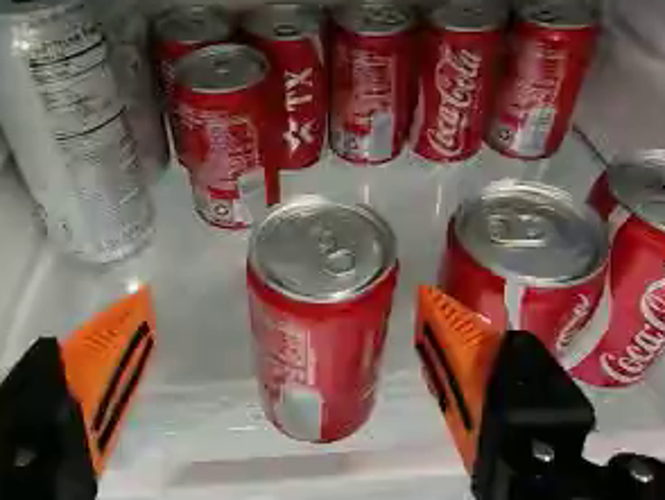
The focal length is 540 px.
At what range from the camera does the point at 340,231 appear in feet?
0.649

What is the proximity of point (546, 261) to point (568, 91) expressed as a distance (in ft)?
0.717

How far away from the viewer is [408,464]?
25.0 cm

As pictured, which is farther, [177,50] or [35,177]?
[177,50]

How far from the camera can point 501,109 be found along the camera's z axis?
1.265 feet

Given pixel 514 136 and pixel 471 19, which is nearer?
pixel 471 19

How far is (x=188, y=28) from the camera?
1.067ft

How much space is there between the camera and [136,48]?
0.313 m

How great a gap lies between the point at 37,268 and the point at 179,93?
0.139 meters

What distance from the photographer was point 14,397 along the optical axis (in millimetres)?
115

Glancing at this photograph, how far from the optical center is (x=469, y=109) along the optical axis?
372 millimetres

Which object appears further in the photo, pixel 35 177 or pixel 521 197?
pixel 35 177

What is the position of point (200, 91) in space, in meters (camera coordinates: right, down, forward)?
(-0.071, -0.085, 0.278)

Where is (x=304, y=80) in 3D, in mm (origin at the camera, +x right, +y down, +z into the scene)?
(-19, -109, 337)

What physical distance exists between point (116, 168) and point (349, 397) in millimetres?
173

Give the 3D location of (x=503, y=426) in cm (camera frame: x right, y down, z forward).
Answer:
(3.7, 3.9, 12.8)

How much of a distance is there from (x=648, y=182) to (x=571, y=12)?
0.181m

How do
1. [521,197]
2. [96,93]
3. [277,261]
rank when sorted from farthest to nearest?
[96,93] > [521,197] > [277,261]

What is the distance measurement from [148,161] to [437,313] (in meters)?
0.243

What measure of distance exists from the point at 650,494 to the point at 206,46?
0.969ft

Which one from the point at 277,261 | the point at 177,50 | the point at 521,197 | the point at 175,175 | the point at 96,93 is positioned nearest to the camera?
the point at 277,261

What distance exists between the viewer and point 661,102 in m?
0.335

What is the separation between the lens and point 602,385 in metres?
0.275
